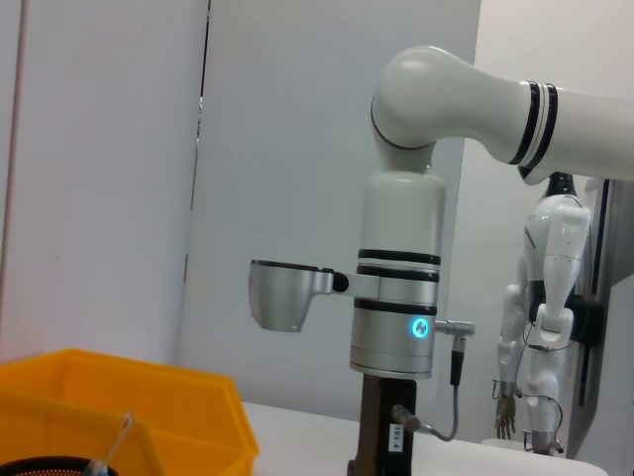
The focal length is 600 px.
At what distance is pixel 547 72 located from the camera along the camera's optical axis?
221.7 centimetres

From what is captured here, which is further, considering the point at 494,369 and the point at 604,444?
the point at 494,369

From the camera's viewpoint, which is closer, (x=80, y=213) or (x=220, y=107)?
(x=80, y=213)

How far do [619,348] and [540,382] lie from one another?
29.4cm

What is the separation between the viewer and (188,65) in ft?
2.864

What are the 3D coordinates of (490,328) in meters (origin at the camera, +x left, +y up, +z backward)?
(-0.683, -0.335, -2.295)

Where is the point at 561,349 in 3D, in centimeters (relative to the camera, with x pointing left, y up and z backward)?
(-69.8, -30.4, -169.6)

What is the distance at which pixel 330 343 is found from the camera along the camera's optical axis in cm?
87.3

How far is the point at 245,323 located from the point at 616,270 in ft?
4.512

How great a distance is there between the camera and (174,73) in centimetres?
83.4

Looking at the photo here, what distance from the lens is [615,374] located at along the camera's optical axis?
5.891ft

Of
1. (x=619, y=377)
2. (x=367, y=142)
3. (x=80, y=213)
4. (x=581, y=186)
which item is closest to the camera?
(x=80, y=213)

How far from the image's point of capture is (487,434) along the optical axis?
2.286 meters

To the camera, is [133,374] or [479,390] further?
[479,390]

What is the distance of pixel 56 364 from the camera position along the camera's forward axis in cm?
58.9

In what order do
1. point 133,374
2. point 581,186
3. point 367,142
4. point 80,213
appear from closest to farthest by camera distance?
point 133,374, point 80,213, point 367,142, point 581,186

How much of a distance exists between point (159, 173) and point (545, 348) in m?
1.288

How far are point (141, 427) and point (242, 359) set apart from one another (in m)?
0.477

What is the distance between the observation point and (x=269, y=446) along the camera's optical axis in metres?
0.712

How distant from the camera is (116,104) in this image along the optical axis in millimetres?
699

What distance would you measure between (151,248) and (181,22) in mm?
316

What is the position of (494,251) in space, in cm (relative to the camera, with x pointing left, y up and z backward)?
(-69.6, -4.2, -228.8)

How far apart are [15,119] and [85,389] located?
0.261 metres
